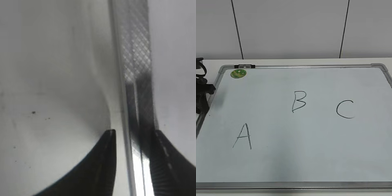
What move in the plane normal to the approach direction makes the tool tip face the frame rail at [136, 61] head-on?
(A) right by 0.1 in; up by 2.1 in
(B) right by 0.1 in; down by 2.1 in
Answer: (A) right by 0.1 in; up by 2.1 in
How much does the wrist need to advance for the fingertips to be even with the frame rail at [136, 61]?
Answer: 0.3 in.
